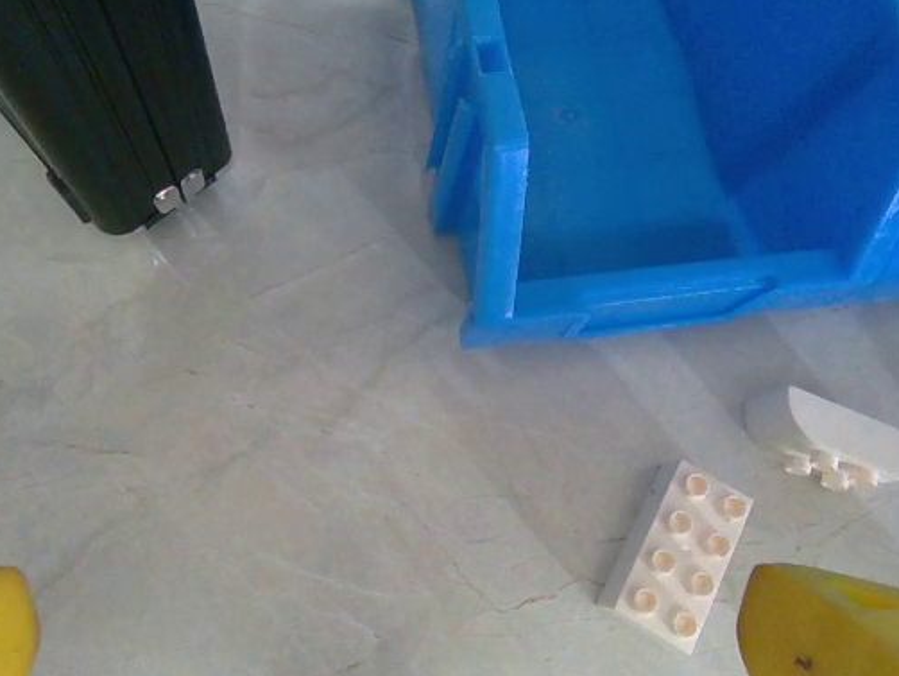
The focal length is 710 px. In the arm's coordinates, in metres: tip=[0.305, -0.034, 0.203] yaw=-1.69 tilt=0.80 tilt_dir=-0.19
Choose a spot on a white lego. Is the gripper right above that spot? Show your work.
White lego: pixel (663, 583)
Where the gripper would land: (346, 595)
Offset right in the picture ≈ 0.115 m
Offset up in the picture ≈ 0.003 m
Picture right, in the arm's axes = (cos(yaw), sin(yaw)) = (cos(-1.69), sin(-1.69)) = (-0.119, -0.993)
Picture up, in the arm's axes = (-sin(yaw), cos(yaw)) = (0.993, -0.119)
Move = offset right × picture right + offset up × picture up = 0.115 × (-0.119, -0.993) + 0.003 × (0.993, -0.119) = (-0.011, -0.115) m
Target = tip + move = (0.305, -0.034) + (-0.011, -0.115) = (0.294, -0.149) m
Length of the move = √((-0.011)² + (-0.115)²) = 0.116 m
Lined up (within 0.02 m)? 0.116 ≥ 0.02, so no
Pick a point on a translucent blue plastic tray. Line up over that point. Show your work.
Translucent blue plastic tray: pixel (699, 104)
Where the gripper would land: (346, 595)
Offset right in the picture ≈ 0.166 m
Offset up in the picture ≈ 0.220 m
Picture right, in the arm's axes = (cos(yaw), sin(yaw)) = (cos(-1.69), sin(-1.69)) = (-0.119, -0.993)
Picture up, in the arm's axes = (-sin(yaw), cos(yaw)) = (0.993, -0.119)
Move = offset right × picture right + offset up × picture up = 0.166 × (-0.119, -0.993) + 0.220 × (0.993, -0.119) = (0.199, -0.191) m
Target = tip + move = (0.305, -0.034) + (0.199, -0.191) = (0.504, -0.225) m
Length of the move = √(0.199² + (-0.191)²) = 0.276 m
Lined up to begin with (within 0.02 m)? 0.276 ≥ 0.02, so no
